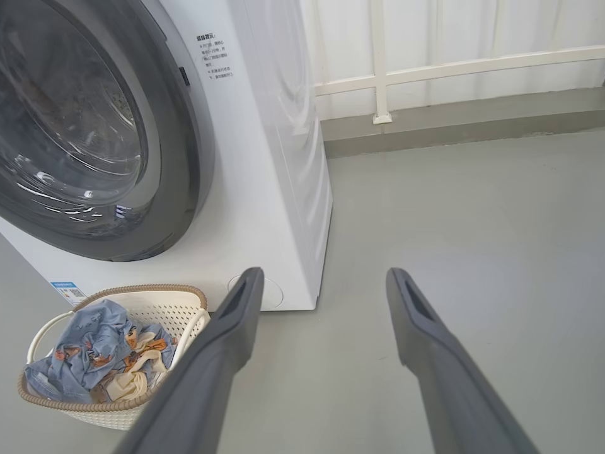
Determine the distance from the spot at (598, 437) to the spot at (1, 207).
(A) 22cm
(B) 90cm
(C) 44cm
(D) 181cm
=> B
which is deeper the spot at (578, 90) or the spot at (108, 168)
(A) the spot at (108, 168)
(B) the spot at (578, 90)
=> B
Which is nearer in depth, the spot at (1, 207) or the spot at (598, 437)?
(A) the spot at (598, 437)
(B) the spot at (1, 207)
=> A
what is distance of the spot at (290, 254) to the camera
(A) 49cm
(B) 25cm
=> A
